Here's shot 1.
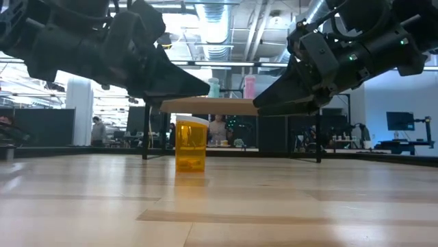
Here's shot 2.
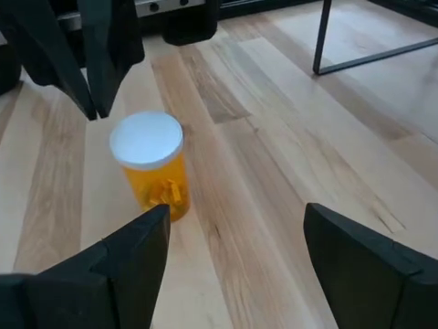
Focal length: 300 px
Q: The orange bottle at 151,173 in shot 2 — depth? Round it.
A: About 18 cm.
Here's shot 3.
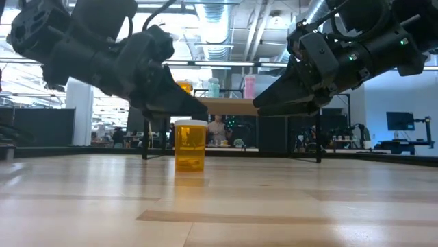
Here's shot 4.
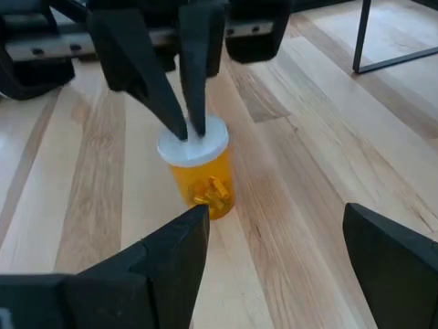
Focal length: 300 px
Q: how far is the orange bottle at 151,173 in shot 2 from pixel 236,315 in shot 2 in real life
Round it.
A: About 10 cm.
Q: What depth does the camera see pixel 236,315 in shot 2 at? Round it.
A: About 17 cm.
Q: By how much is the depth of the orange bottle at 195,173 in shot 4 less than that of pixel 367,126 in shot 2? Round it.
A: 9 cm.
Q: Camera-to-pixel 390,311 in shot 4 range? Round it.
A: About 7 cm.
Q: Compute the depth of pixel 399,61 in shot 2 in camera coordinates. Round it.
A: About 37 cm.
